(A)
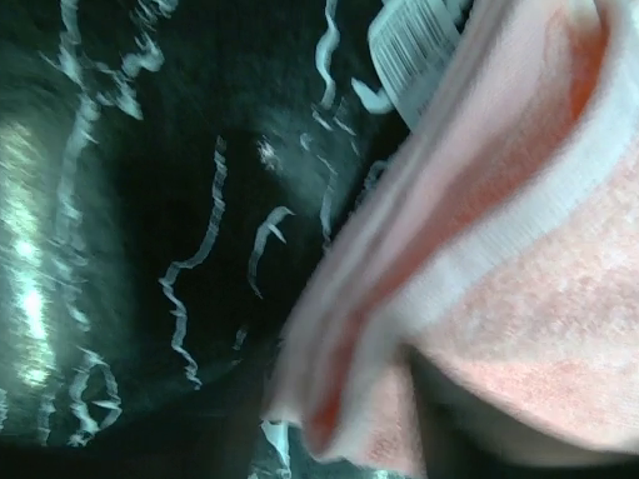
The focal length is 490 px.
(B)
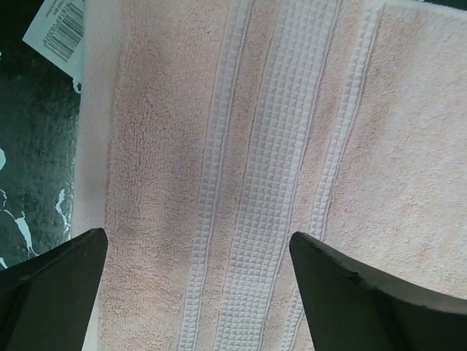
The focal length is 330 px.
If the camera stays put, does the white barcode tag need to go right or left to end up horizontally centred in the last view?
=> right
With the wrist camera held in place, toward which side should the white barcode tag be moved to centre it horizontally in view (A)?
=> left
